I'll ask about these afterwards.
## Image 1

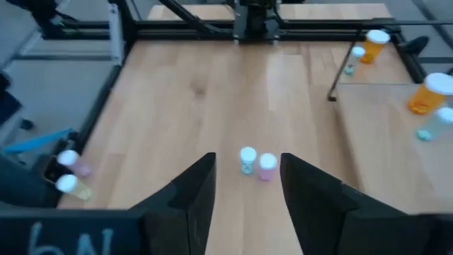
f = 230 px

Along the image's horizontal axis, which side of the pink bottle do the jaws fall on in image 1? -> Right.
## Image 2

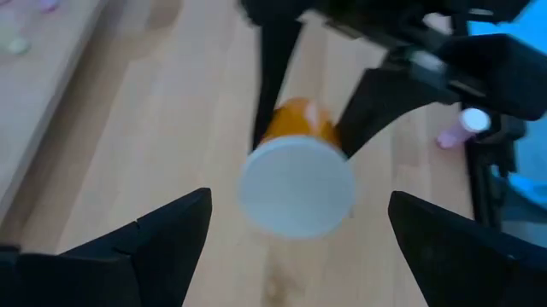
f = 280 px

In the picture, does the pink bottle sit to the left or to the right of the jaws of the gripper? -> Right.
